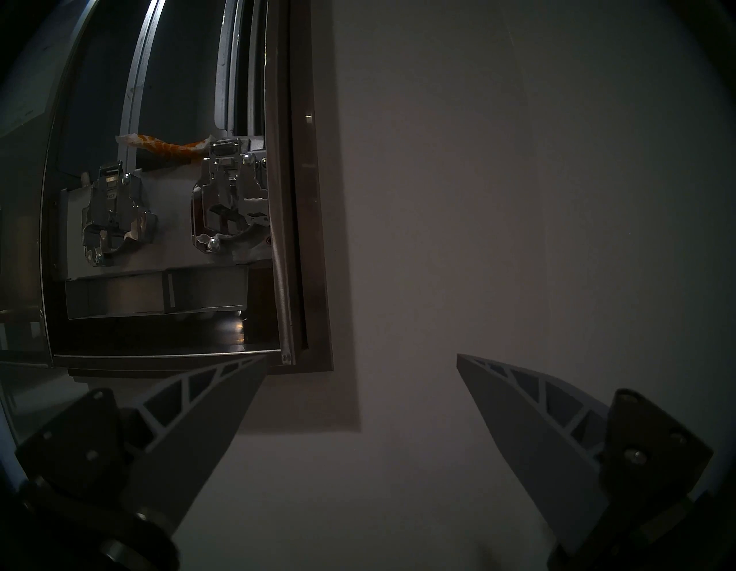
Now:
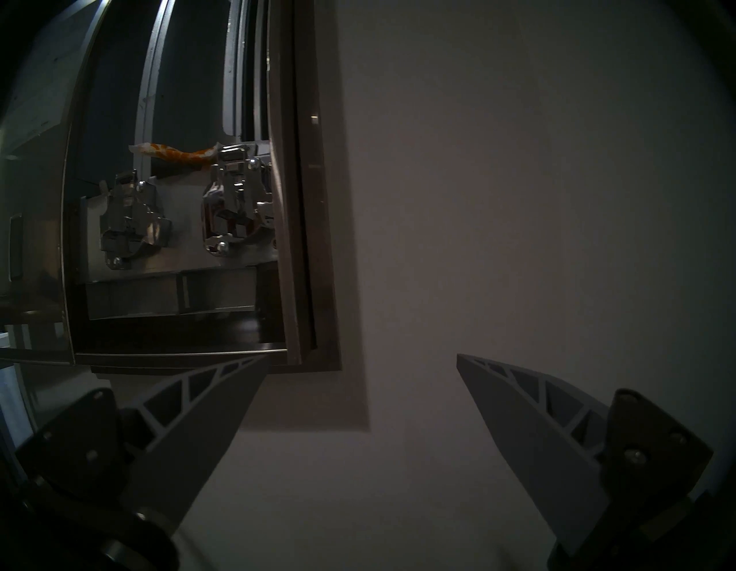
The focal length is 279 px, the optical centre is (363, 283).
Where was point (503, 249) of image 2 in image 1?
[490, 252]
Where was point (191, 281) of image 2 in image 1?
[176, 279]
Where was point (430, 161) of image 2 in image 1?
[422, 164]
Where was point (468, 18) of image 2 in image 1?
[461, 26]
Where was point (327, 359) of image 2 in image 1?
[318, 359]
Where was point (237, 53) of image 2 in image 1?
[231, 47]
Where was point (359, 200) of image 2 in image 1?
[351, 200]
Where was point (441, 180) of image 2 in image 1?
[432, 184]
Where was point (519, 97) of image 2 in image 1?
[508, 106]
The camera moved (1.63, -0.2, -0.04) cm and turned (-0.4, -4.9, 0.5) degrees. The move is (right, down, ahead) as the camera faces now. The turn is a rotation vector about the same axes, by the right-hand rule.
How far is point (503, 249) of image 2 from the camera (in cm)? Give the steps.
Same point in image 1: (490, 252)
Lens distortion: small
With the camera's turn undone = (490, 252) rotated by (0.4, 4.9, -0.5) degrees = (520, 247)
Disparity in x = 520 - 503 = 17 px
Pixels from centre = 520 - 363 = 157 px
Depth = (focal length * move right - pixels from centre * move ahead) / disparity = (279 * 1.63 - 157 * (-0.04)) / 17 = (454.77 - (-6.28)) / 17 = 461.05 / 17 = 27.1 cm
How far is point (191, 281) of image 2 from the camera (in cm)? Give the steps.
Same point in image 1: (176, 279)
Lens distortion: too large to triangulate
Depth by eye: about 26.4 cm
